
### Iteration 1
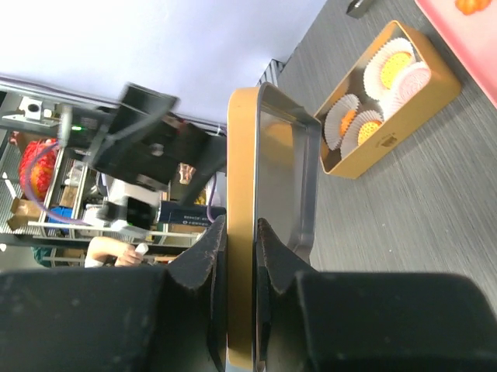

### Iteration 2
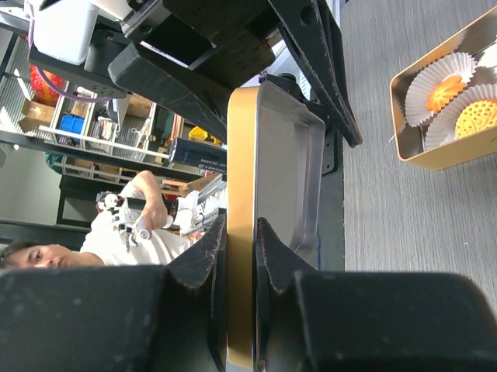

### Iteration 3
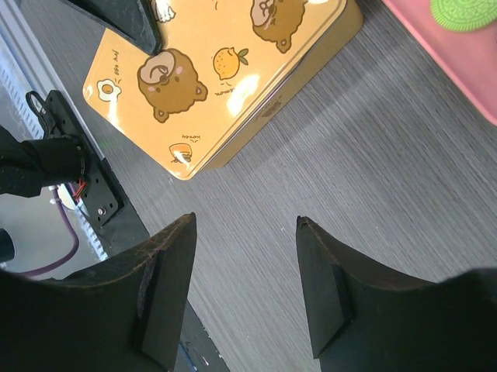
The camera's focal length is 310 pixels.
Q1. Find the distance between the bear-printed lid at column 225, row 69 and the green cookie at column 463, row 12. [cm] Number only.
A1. 15.2

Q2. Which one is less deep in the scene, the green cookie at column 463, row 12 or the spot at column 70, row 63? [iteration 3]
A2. green cookie at column 463, row 12

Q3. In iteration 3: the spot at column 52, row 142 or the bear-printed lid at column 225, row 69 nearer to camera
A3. bear-printed lid at column 225, row 69

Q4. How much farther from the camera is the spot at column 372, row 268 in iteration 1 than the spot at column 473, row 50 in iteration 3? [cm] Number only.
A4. 21.7

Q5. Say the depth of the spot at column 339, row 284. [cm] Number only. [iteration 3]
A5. 7.6

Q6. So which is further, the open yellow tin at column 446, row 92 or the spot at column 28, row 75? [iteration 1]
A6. spot at column 28, row 75

